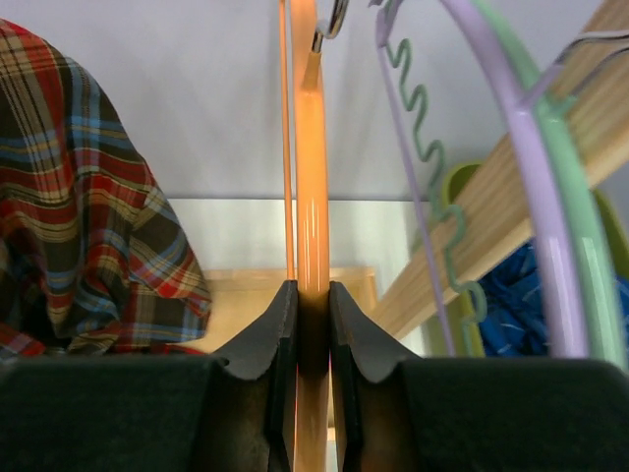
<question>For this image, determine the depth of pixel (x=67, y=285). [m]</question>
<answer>0.386 meters or so.</answer>
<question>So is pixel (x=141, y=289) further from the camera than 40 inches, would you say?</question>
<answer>Nope.</answer>
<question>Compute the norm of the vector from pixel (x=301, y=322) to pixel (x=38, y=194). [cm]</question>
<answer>Roughly 29.0 centimeters.</answer>
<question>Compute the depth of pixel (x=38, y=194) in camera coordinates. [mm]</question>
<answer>Approximately 306 millimeters.</answer>
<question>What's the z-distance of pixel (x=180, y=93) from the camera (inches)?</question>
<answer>The depth is 18.8 inches.</answer>
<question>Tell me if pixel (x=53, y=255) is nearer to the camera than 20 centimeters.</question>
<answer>Nope.</answer>
